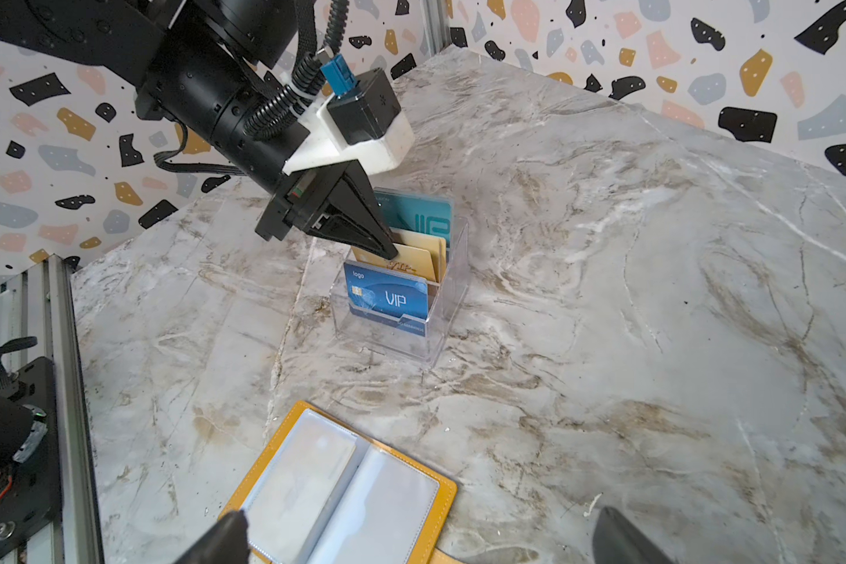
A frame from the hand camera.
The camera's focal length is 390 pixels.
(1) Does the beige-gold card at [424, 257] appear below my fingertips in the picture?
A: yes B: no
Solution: B
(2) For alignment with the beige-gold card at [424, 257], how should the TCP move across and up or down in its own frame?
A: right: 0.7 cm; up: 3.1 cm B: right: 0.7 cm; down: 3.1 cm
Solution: B
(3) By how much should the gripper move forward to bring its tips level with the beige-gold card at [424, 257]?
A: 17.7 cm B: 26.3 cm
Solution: B
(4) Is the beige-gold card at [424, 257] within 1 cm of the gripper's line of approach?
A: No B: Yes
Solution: A
